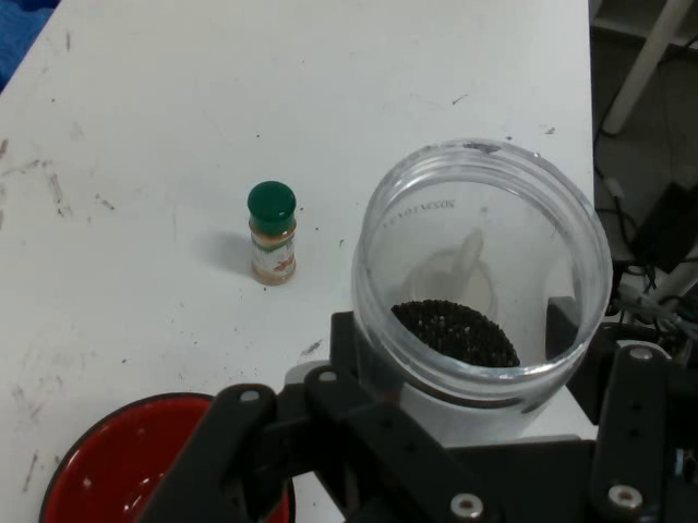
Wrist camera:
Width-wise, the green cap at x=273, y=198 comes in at 33 millimetres.
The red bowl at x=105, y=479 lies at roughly 440 millimetres from the camera.
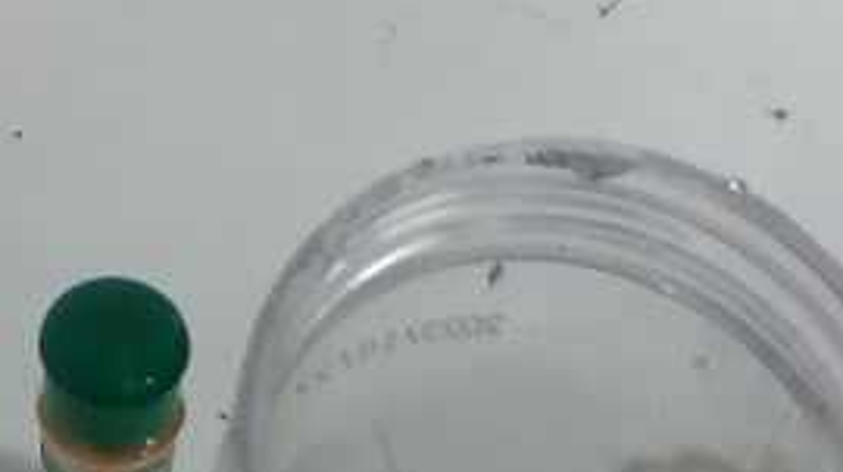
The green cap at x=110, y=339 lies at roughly 448 millimetres from the camera.
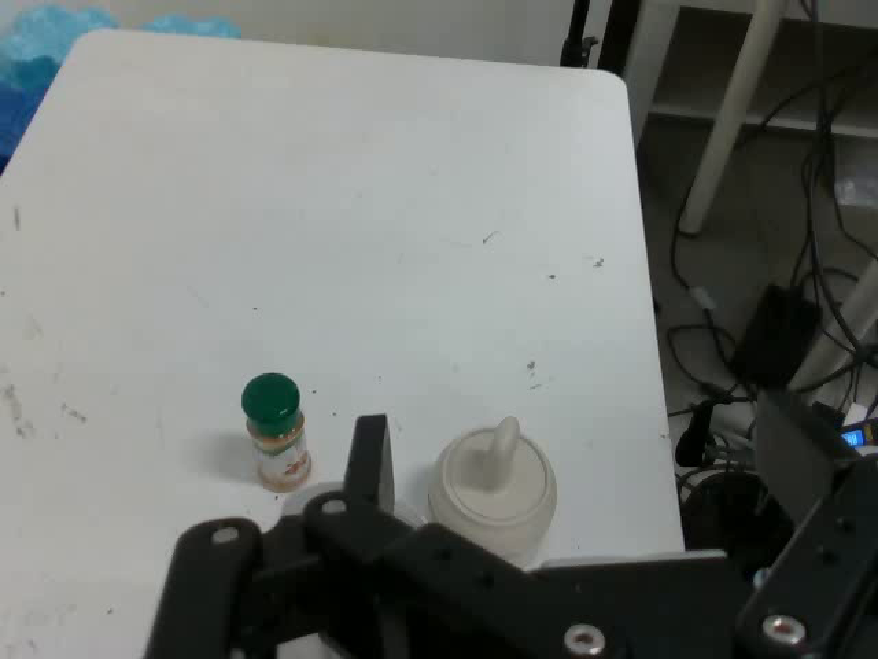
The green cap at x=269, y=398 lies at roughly 522 millimetres from the camera.
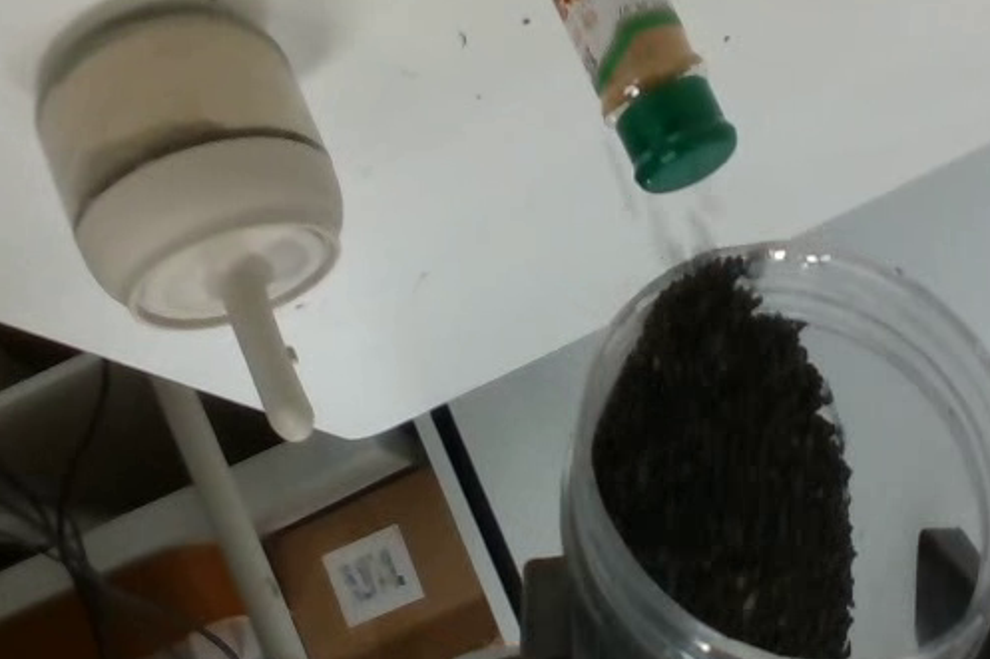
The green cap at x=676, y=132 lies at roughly 383 millimetres from the camera.
